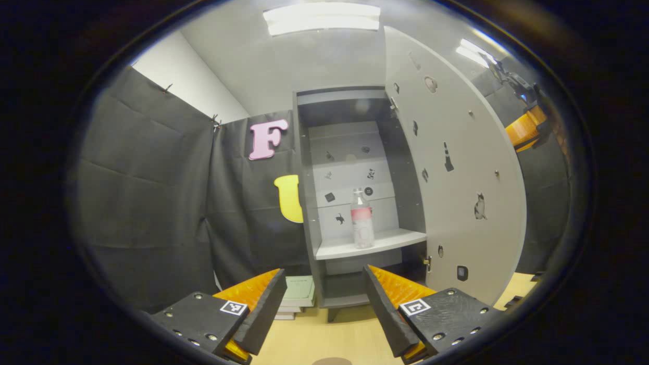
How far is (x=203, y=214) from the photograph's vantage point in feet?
2.977

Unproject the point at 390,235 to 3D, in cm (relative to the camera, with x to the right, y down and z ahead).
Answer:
(25.8, 23.0, 57.9)

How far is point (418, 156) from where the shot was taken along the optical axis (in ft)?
1.511

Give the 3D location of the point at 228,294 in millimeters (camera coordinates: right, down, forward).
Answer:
(-70, 92, 79)

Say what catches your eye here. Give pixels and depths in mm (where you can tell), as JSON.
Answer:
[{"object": "cabinet door", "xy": [455, 168], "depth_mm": 290}, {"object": "clear bottle", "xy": [362, 226]}, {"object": "grey cabinet", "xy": [356, 116], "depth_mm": 761}, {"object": "round brown coaster", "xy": [331, 364]}]

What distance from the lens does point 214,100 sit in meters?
1.452

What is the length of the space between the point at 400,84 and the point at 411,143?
24.0cm

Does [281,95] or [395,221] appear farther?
[281,95]

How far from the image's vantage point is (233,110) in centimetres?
187.5

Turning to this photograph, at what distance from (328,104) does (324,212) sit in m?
0.535

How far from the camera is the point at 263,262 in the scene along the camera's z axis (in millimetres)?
865

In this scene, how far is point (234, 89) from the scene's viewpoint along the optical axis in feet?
6.054

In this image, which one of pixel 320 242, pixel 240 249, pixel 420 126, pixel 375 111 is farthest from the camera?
pixel 240 249

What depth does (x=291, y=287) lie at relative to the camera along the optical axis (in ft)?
1.897

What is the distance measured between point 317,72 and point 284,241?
7.559ft

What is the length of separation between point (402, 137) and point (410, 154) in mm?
90

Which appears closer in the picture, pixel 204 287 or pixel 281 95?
pixel 204 287

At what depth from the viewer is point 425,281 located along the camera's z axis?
0.407m
